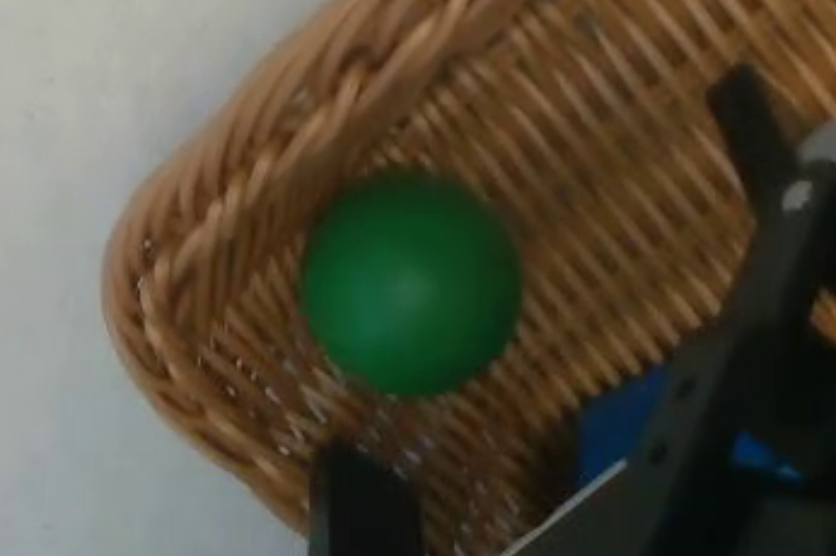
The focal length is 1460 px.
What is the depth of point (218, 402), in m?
0.282
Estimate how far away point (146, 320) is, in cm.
26.9
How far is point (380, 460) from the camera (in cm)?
30.8
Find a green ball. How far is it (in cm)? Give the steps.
Location: (414, 286)
Edges: (410, 170), (410, 397)
Apparent size = 397 - 170 = 227 px
True size ~ 4.4 cm
Distance from the camera = focal length * true size / apparent size = 1460 * 4.4 / 227 = 28.3 cm
